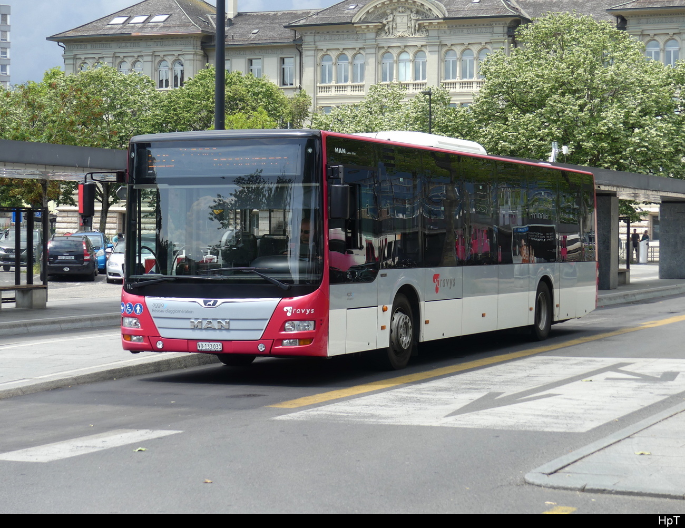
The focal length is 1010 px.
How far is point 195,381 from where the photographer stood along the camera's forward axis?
11766 mm

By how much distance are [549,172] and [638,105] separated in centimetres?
3161

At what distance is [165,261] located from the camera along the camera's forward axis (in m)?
11.2

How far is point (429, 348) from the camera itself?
15.8 m

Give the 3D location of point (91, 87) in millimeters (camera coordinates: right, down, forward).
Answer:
(-15895, -11182, 63844)

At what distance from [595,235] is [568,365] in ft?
23.3

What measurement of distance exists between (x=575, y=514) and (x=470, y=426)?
2894 millimetres

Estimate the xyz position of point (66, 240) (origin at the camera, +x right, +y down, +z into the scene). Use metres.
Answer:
(-9.76, -0.83, 35.59)

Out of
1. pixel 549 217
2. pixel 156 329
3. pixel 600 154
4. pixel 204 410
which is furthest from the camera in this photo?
pixel 600 154

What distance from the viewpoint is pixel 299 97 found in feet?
242

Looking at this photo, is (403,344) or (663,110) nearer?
(403,344)

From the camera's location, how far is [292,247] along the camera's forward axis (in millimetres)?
10773

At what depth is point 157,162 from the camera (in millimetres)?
11359

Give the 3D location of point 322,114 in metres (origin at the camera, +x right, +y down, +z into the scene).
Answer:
(-1.41, -10.69, 71.75)

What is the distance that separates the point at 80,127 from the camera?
54469 mm

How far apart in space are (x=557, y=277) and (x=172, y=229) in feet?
27.5

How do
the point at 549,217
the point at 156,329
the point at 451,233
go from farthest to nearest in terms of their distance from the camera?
the point at 549,217 > the point at 451,233 > the point at 156,329

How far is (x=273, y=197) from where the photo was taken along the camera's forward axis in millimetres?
10867

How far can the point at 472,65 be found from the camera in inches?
3022

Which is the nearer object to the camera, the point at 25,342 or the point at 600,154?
the point at 25,342

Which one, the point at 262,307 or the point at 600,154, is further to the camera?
the point at 600,154

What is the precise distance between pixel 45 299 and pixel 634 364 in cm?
1337

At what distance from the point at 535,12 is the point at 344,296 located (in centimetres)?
7128
